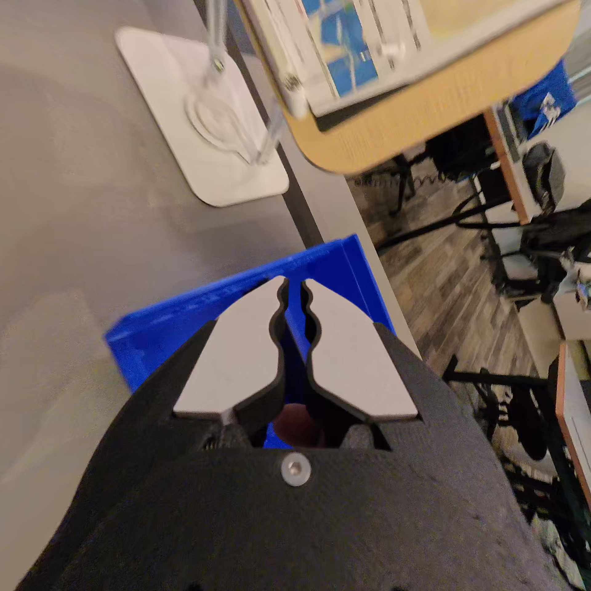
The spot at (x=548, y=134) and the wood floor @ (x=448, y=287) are 233.8 cm apart.
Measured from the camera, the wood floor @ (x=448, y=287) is 257.2 cm away.
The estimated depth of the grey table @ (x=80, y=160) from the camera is 25.0 cm.
